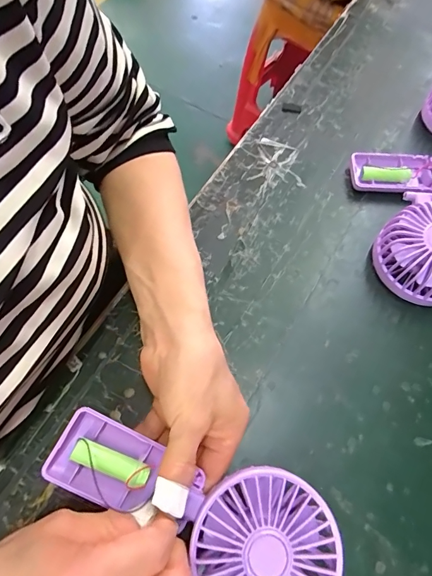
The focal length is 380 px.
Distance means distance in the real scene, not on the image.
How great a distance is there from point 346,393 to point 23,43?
0.980ft

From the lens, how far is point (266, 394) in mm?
300

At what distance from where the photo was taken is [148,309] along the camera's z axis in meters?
0.262

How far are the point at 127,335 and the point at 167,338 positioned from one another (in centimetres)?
8.9

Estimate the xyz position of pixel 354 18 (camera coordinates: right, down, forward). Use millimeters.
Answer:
(191, -372, 518)

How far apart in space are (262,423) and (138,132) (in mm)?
250

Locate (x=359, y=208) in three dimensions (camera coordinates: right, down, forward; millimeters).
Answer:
(145, -80, 380)

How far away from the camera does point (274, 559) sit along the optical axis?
21.5 centimetres

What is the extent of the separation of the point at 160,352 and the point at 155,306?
32 millimetres

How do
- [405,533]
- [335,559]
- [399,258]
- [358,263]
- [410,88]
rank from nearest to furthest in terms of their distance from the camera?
[335,559] < [405,533] < [399,258] < [358,263] < [410,88]

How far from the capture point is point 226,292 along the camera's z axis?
1.109ft

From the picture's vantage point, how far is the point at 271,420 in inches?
11.53

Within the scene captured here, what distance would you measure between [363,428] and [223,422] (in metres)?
0.120

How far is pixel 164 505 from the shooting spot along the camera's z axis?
218 millimetres

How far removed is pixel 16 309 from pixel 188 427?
11.5 cm

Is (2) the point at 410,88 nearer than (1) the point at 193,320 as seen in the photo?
No

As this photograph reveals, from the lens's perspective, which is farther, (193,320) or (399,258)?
(399,258)

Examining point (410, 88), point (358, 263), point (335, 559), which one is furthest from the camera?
point (410, 88)

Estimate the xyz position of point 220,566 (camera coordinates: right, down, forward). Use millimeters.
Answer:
(3, 155, 214)

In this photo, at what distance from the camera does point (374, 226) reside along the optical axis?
1.204ft

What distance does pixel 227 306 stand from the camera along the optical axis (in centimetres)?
33.0

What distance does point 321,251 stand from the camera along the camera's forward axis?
356mm

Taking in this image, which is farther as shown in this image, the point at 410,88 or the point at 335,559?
the point at 410,88
